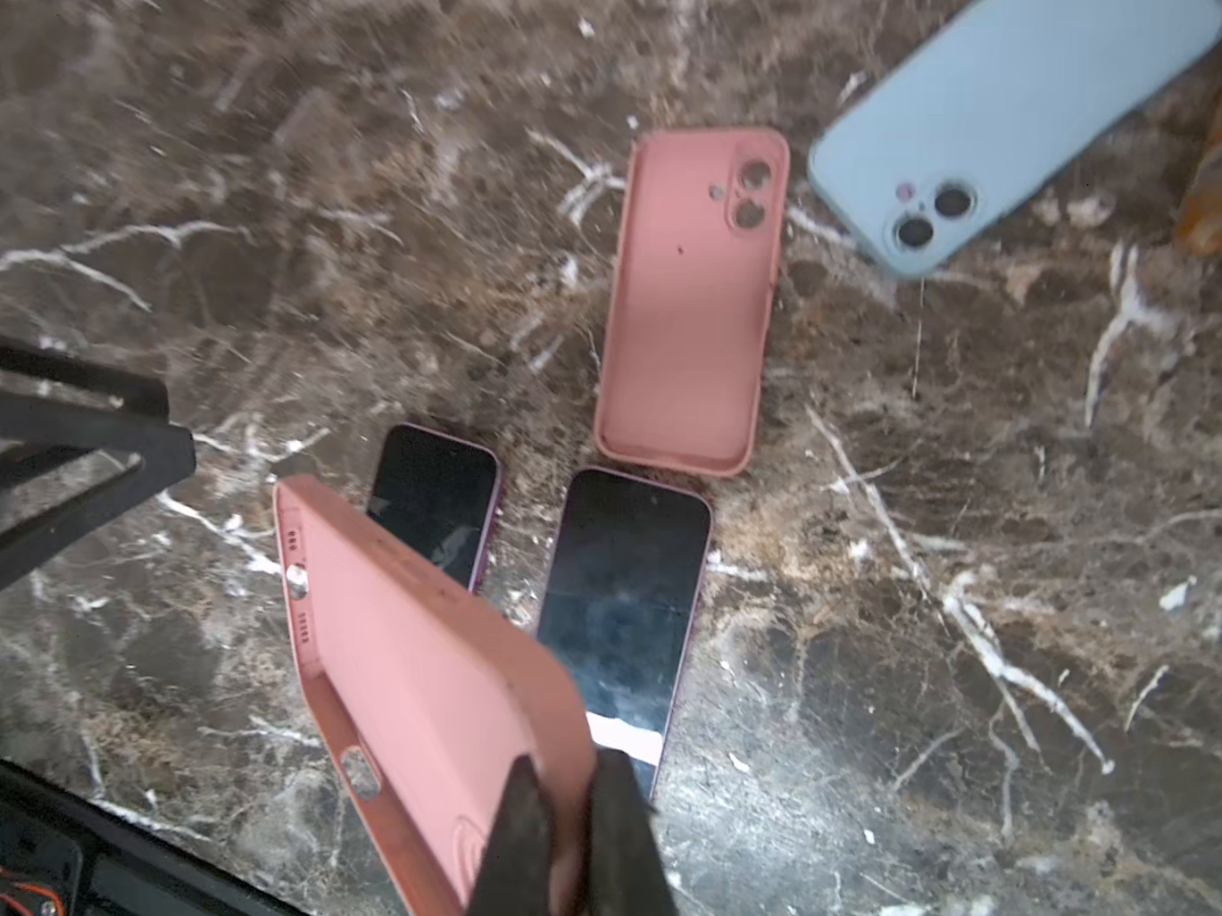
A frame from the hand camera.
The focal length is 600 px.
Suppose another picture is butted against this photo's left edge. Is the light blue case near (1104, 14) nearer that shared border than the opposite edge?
no

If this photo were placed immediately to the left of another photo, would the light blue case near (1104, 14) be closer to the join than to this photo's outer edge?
yes

